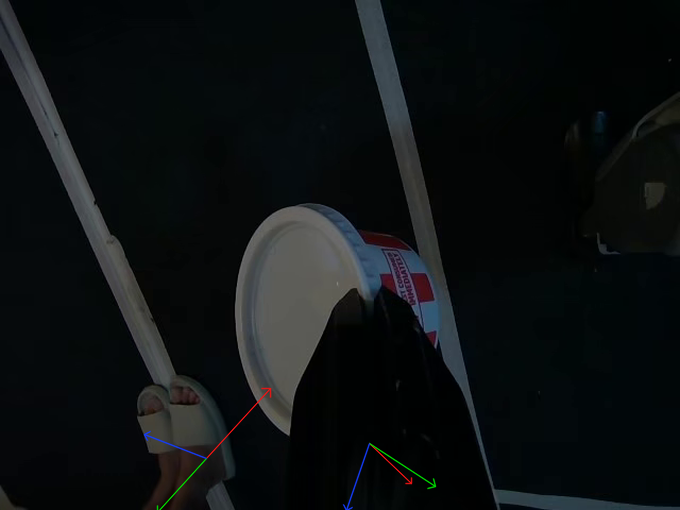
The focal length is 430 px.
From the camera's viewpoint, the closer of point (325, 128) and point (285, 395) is point (285, 395).
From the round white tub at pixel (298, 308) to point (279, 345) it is 2 cm.
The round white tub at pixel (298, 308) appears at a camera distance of 14 cm.
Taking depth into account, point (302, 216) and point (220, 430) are 84 cm apart.
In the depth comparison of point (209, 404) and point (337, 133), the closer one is point (337, 133).
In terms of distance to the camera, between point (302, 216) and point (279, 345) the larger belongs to point (279, 345).
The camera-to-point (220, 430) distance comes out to 85 cm.
